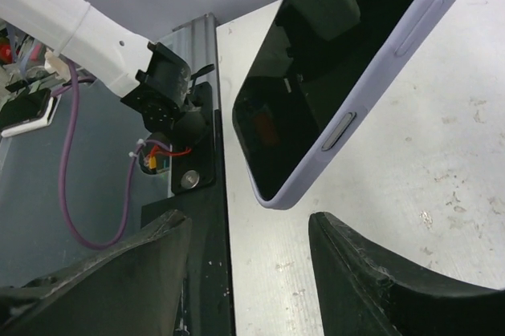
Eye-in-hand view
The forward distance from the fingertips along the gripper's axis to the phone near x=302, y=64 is 1.7 inches.
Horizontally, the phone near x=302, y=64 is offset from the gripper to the right.
